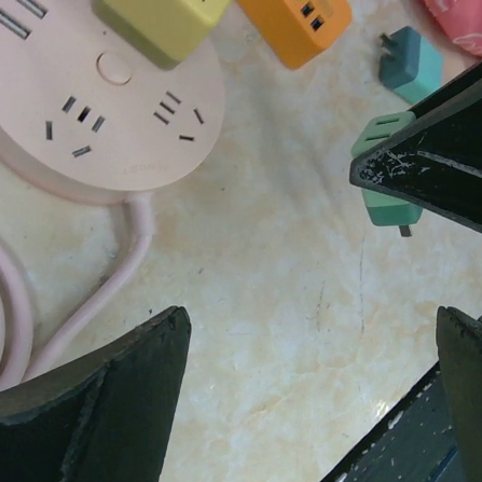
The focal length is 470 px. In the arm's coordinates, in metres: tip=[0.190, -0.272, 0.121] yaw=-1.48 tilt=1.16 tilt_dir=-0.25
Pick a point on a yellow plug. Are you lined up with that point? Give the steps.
Yellow plug: pixel (162, 26)
Spot straight below the gripper: (176, 327)
Offset right in the image: about -0.036 m
Offset up in the image: about 0.119 m
Image right, in the arm's axes = (cos(yaw), sin(yaw)) = (cos(-1.48), sin(-1.48)) = (0.091, -0.996)
Image up, in the arm's axes = (-sin(yaw), cos(yaw)) = (0.996, 0.091)
Move = offset right * image right + offset up * image up = -0.036 * (0.091, -0.996) + 0.119 * (0.996, 0.091) = (0.115, 0.047) m
Target = tip + move = (0.190, -0.272) + (0.115, 0.047) = (0.305, -0.225) m
Length of the move = sqrt(0.115^2 + 0.047^2) = 0.124 m
Lined up (within 0.02 m)? 0.124 >= 0.02, so no
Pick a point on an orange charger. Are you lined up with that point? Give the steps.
Orange charger: pixel (299, 24)
Spot straight below the gripper: (176, 327)
Offset right in the image: about 0.051 m
Offset up in the image: about 0.175 m
Image right, in the arm's axes = (cos(yaw), sin(yaw)) = (cos(-1.48), sin(-1.48)) = (0.091, -0.996)
Image up, in the arm's axes = (-sin(yaw), cos(yaw)) = (0.996, 0.091)
Move = offset right * image right + offset up * image up = 0.051 * (0.091, -0.996) + 0.175 * (0.996, 0.091) = (0.179, -0.035) m
Target = tip + move = (0.190, -0.272) + (0.179, -0.035) = (0.369, -0.307) m
Length of the move = sqrt(0.179^2 + (-0.035)^2) = 0.182 m
Lined up (within 0.02 m)? 0.182 >= 0.02, so no
